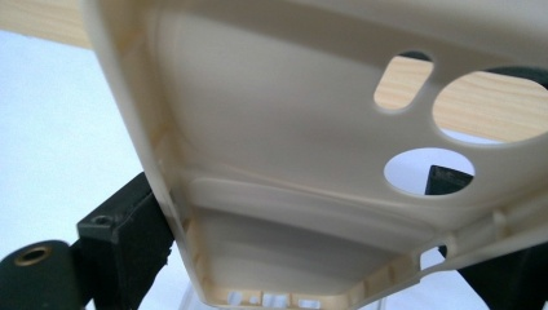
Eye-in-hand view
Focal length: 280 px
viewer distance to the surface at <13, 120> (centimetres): 32.0
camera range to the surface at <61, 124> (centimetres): 30.9
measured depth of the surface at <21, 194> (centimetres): 28.0
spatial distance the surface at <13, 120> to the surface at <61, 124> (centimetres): 6.4
